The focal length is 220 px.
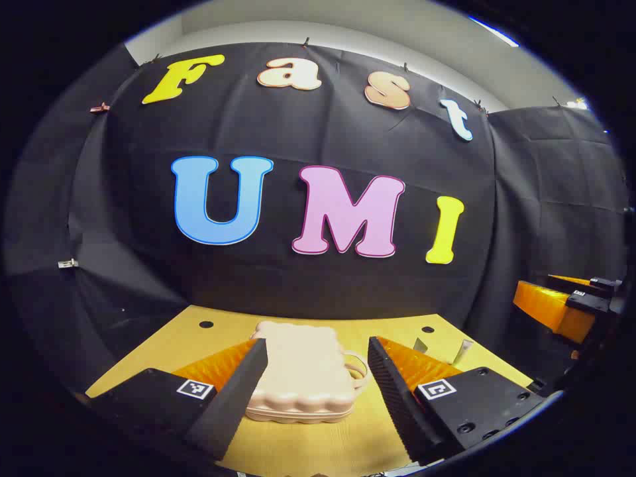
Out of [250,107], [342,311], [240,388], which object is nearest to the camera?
[240,388]

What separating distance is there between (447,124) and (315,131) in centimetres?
57.9

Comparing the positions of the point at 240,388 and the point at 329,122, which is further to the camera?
the point at 329,122

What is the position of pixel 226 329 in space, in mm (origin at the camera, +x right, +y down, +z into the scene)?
(-327, 369, 645)

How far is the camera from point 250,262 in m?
0.683

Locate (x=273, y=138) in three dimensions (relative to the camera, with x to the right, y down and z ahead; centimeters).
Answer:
(-13.8, -35.9, 58.9)

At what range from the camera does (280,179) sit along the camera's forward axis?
62.3 centimetres

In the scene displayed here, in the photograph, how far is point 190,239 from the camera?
25.00 inches

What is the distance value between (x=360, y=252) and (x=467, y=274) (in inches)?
22.81

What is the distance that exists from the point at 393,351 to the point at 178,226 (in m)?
0.725

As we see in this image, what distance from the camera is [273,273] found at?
2.311 feet

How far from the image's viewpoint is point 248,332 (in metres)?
0.649

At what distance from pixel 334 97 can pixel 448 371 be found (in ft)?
2.676

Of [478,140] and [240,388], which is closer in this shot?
[240,388]

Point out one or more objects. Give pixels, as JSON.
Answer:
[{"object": "suitcase", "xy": [301, 381]}]

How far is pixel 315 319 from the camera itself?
780 mm

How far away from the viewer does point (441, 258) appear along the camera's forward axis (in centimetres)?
76.3

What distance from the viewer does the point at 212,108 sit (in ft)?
1.727
